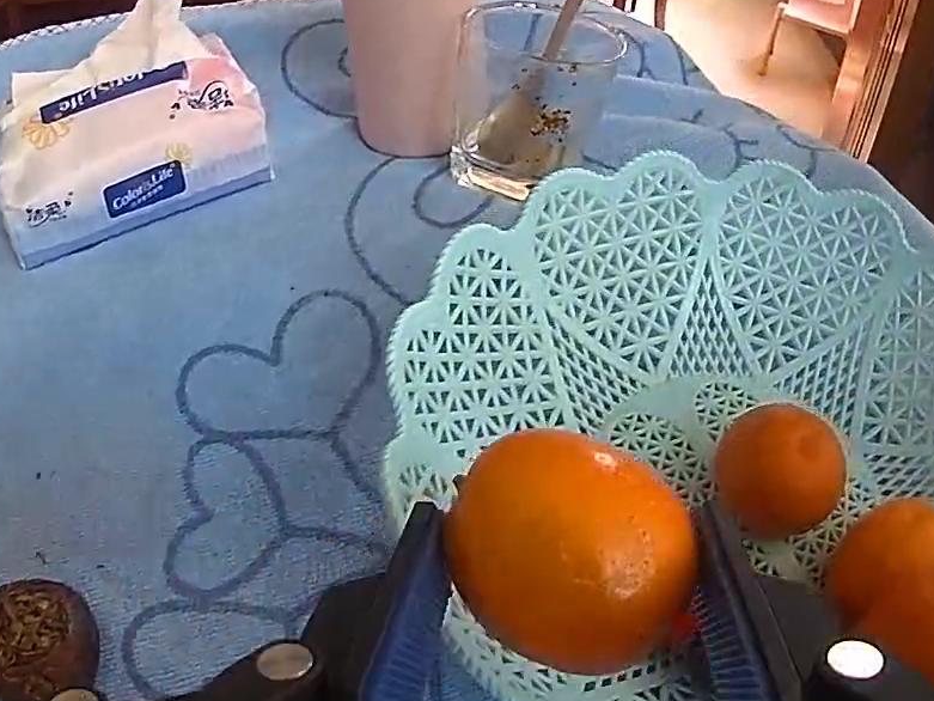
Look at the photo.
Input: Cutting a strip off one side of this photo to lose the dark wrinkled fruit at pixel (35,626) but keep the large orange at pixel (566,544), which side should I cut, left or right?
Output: left
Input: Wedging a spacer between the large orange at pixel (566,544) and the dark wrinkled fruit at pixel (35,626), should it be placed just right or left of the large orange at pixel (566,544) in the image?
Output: left
